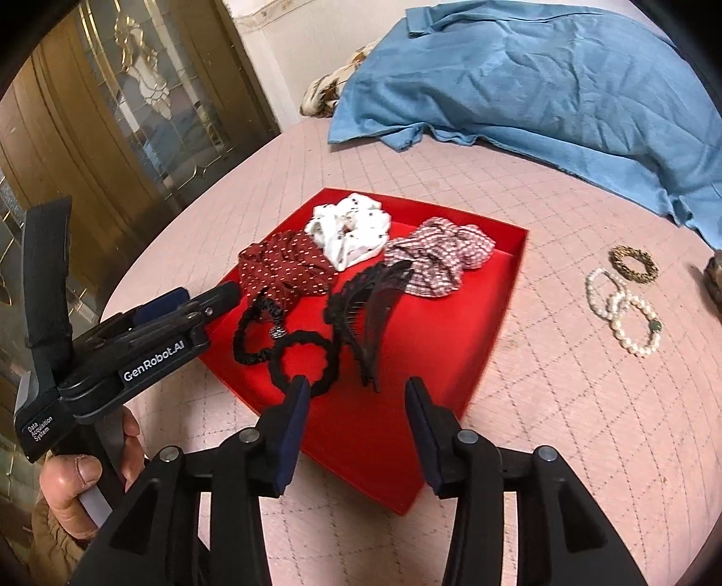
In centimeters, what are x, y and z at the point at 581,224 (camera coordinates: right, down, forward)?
(26.2, -10.1, 23.1)

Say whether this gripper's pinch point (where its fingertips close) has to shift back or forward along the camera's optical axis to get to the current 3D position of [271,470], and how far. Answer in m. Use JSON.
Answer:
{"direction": "back", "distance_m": 0.063}

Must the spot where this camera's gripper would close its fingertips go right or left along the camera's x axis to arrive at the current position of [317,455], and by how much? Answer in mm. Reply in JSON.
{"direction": "left", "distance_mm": 27}

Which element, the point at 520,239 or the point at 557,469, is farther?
the point at 520,239

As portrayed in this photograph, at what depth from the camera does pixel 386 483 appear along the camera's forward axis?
144mm

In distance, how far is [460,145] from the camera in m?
0.399

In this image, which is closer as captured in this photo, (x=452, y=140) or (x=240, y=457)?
(x=240, y=457)

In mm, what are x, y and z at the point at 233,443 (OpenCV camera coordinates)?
(-37, 40, 71)

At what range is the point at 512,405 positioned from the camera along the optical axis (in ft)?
0.515

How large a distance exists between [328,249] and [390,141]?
0.320 metres

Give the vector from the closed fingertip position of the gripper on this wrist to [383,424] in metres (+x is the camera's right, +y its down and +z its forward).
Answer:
(0.016, 0.037, 0.039)

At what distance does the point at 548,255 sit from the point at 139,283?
62.0 centimetres

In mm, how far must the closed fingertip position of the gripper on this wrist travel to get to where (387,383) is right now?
61

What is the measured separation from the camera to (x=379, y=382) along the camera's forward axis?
0.187m

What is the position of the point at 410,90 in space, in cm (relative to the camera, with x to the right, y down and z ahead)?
(10.2, -41.8, 39.3)

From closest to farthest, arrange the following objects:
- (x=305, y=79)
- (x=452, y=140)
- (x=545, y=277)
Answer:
1. (x=545, y=277)
2. (x=452, y=140)
3. (x=305, y=79)

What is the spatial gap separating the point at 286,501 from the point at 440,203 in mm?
332

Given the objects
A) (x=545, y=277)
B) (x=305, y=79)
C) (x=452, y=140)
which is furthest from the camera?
(x=305, y=79)

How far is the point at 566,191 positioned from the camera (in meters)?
0.270

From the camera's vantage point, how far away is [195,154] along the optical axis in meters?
0.775

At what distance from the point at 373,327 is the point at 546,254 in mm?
193

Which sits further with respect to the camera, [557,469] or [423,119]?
[423,119]

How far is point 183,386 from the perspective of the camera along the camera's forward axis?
0.733 feet

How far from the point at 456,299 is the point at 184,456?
8.11 inches

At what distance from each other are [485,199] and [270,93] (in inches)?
42.81

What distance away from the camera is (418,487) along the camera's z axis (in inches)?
5.42

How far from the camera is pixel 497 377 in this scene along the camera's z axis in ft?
0.564
